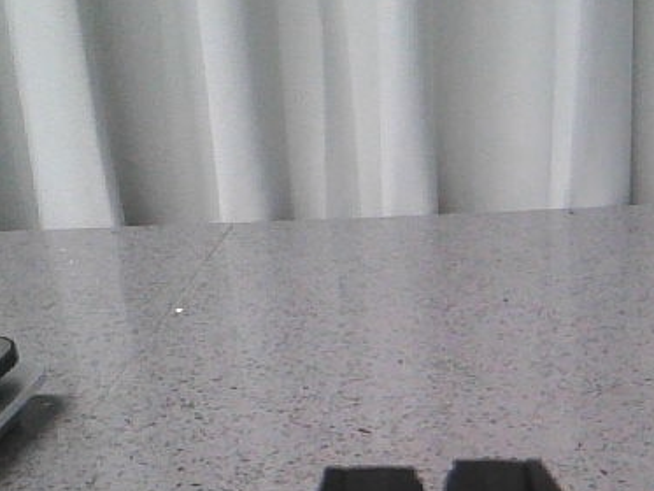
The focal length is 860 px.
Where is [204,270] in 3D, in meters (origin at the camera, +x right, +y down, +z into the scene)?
(-0.084, 0.018, 0.605)

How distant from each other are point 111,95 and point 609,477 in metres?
0.55

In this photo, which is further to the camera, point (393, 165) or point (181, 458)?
point (393, 165)

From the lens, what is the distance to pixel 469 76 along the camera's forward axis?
702 mm

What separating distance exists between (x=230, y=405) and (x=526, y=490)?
30.7 centimetres

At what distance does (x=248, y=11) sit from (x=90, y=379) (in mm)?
353

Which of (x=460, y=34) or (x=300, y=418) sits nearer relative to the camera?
(x=300, y=418)

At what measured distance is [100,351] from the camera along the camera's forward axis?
18.65 inches

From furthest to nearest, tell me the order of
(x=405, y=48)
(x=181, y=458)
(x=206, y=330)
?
(x=405, y=48) > (x=206, y=330) > (x=181, y=458)

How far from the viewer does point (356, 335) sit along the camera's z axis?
1.521ft

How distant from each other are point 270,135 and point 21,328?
0.915 feet

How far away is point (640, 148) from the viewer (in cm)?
70.3

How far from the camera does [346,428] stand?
0.36 m

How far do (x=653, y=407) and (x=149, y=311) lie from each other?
30.1 cm

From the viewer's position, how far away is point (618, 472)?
31.1cm

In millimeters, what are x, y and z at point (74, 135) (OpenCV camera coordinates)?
(-199, -86, 720)

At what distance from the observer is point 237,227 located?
0.72 meters

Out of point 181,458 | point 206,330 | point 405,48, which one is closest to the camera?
point 181,458

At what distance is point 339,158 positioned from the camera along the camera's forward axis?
28.75 inches

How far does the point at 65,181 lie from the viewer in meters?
0.73

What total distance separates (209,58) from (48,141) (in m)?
0.15

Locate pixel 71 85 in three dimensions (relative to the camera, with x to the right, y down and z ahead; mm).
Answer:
(-197, -123, 706)

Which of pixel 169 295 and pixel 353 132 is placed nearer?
pixel 169 295
